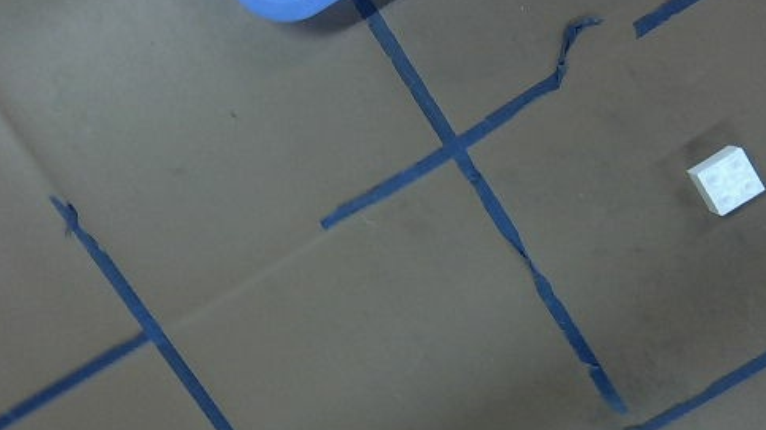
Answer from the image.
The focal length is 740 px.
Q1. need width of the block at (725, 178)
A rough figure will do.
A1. Around 4 centimeters, I'd say.

